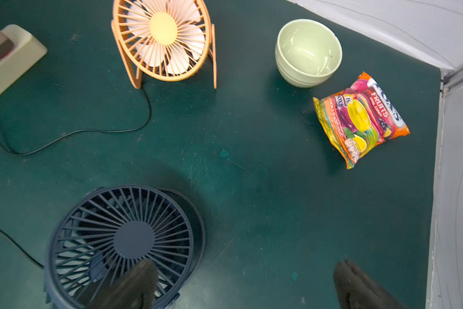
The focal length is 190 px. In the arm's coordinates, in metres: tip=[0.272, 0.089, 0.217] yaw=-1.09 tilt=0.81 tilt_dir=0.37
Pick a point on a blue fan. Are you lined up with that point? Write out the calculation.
Blue fan: pixel (128, 223)
Where the gripper would land if lowered vertically: (227, 247)
Error right in the picture ~ -0.110 m
Error up in the picture ~ 0.027 m
Picture right, in the arm's axes = (cos(yaw), sin(yaw)) = (cos(-1.09), sin(-1.09)) = (0.462, -0.887)
Picture up, in the arm's axes = (-sin(yaw), cos(yaw)) = (0.887, 0.462)
Move = error right * picture right + error up * picture up = -0.110 * (0.462, -0.887) + 0.027 * (0.887, 0.462) = (-0.027, 0.110) m
Target = tip + move = (0.272, 0.089) + (-0.027, 0.110) = (0.245, 0.199) m
Distance to move = sqrt((-0.027)**2 + 0.110**2) = 0.113 m
Lined up (within 0.02 m)? 0.113 >= 0.02, so no
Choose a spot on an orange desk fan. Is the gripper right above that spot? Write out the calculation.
Orange desk fan: pixel (164, 34)
Where the gripper would land if lowered vertically: (227, 247)
Error right in the picture ~ -0.107 m
Error up in the picture ~ 0.278 m
Picture right, in the arm's axes = (cos(yaw), sin(yaw)) = (cos(-1.09), sin(-1.09)) = (0.462, -0.887)
Picture up, in the arm's axes = (-sin(yaw), cos(yaw)) = (0.887, 0.462)
Move = error right * picture right + error up * picture up = -0.107 * (0.462, -0.887) + 0.278 * (0.887, 0.462) = (0.197, 0.223) m
Target = tip + move = (0.272, 0.089) + (0.197, 0.223) = (0.469, 0.312) m
Distance to move = sqrt(0.197**2 + 0.223**2) = 0.298 m
Lined up (within 0.02 m)? 0.298 >= 0.02, so no
